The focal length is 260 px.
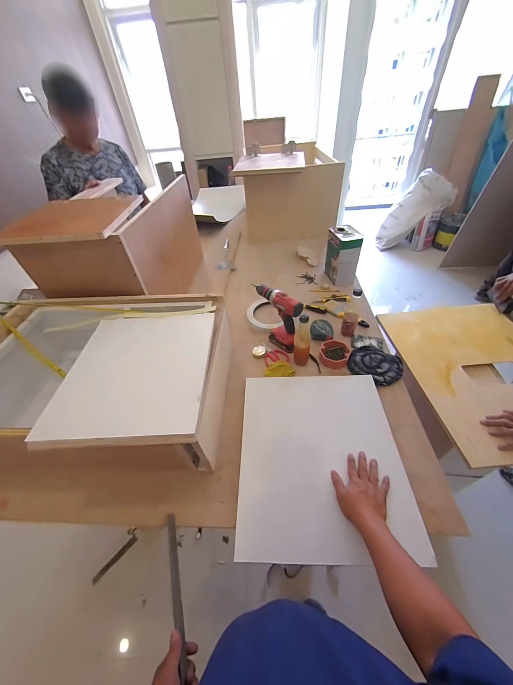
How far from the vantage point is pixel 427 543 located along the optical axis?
1.769ft

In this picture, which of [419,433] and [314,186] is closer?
[419,433]

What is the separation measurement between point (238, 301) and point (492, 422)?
0.990 metres

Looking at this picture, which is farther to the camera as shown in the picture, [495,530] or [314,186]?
[314,186]

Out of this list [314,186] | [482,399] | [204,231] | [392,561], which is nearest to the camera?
[392,561]

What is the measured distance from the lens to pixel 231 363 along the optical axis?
92.7 centimetres

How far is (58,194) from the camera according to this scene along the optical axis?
127.4 centimetres

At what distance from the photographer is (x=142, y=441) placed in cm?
52.0

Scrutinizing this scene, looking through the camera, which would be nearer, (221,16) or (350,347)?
(350,347)

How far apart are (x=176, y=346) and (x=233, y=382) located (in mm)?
250

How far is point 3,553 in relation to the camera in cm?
127.5

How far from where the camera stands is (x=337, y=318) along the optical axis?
42.43 inches

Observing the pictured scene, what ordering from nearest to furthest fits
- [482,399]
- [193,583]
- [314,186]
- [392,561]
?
[392,561]
[482,399]
[193,583]
[314,186]

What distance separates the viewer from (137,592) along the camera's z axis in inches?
45.08

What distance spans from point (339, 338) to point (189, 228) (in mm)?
886

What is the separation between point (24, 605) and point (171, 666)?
132.6 cm

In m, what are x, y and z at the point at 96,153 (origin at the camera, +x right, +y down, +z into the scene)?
(-0.832, -0.980, 1.331)

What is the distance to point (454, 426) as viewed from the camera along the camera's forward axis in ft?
2.526

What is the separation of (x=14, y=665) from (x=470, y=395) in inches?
85.41

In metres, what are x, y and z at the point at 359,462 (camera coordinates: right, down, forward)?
(0.264, 0.306, 0.652)

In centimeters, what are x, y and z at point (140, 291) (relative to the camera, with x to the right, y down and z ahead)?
(-41.1, -18.0, 90.6)

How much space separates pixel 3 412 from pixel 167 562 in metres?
0.956

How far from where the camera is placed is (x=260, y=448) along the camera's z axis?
0.717m
